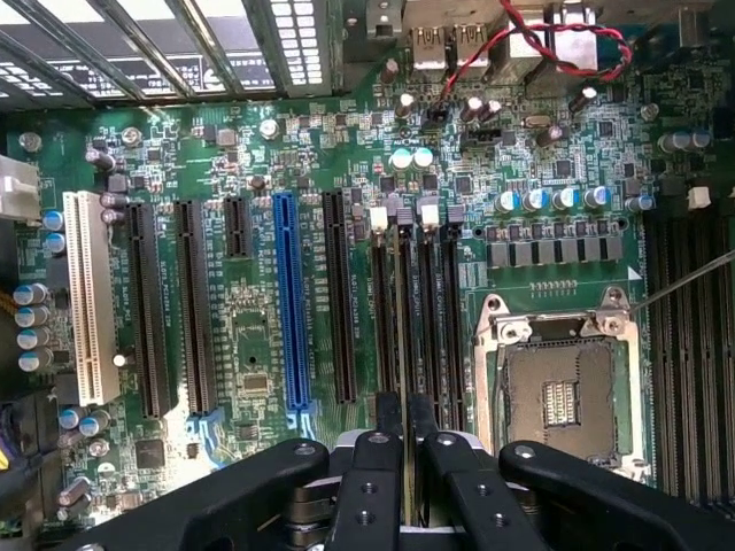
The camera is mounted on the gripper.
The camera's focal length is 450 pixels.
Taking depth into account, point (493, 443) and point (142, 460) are 0.155 metres apart.
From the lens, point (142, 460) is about 0.196 metres away.
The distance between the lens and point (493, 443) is 0.202 metres.
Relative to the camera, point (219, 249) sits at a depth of 0.197 metres.
